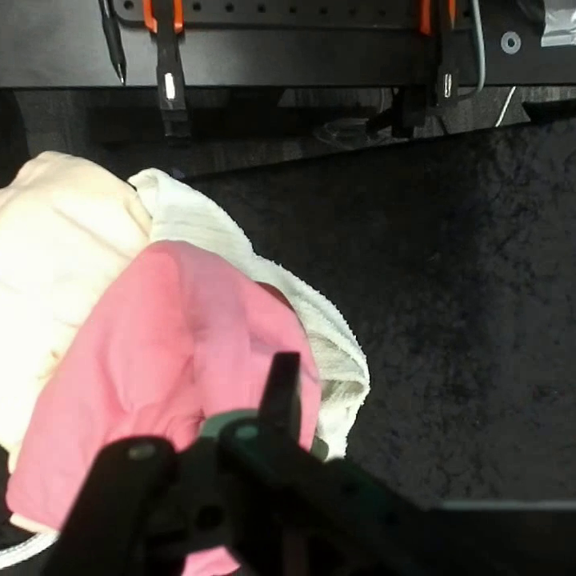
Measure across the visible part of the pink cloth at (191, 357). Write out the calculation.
True size ≈ 18.7 cm
Edges: (34, 409), (299, 323)
Size in the image = √((299 − 34)² + (409 − 323)²) = 279 px
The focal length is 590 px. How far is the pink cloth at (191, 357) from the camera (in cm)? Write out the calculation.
Distance = focal length × true size / size in the image = 590 × 18.7 / 279 = 39.5 cm
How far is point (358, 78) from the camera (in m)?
0.507
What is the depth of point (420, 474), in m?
0.552
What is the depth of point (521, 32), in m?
0.541
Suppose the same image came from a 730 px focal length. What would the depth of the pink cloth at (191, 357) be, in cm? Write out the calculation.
Distance = focal length × true size / size in the image = 730 × 18.7 / 279 = 48.9 cm
